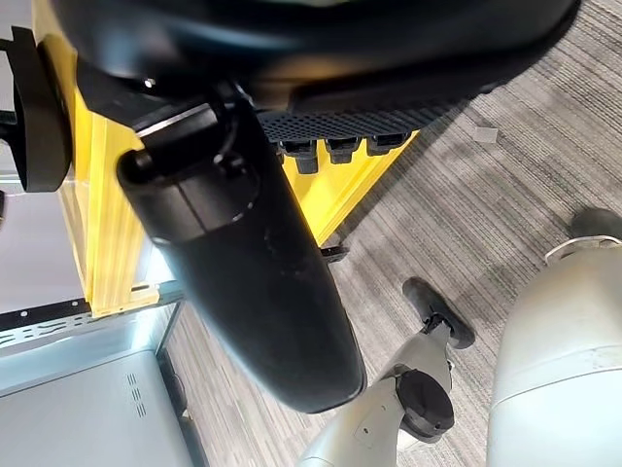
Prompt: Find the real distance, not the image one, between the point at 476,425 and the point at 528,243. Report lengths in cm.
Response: It's about 42.0 centimetres.

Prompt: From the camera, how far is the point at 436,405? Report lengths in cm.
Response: Close to 38.5 centimetres.

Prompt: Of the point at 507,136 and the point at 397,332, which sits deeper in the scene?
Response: The point at 397,332 is deeper.

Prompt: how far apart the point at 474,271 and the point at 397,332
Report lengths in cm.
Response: 25.5 centimetres

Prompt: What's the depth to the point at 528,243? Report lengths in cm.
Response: I'd estimate 56.6 centimetres.

